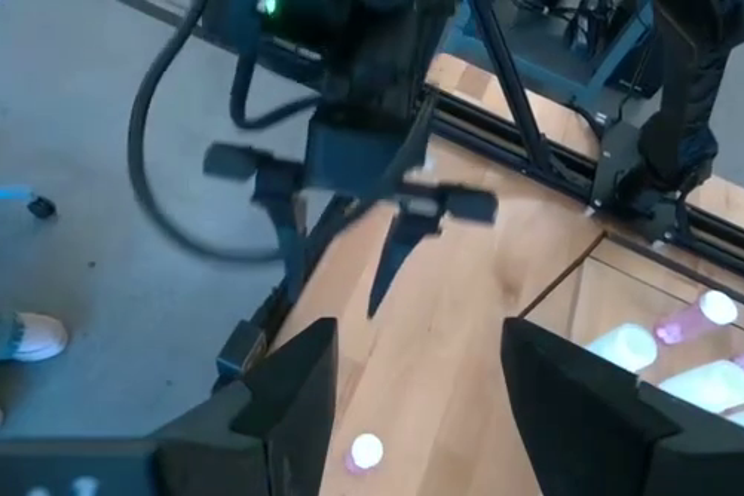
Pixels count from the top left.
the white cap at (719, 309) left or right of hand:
right
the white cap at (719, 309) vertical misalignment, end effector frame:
down 4.2 inches
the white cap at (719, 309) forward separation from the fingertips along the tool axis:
9.5 inches
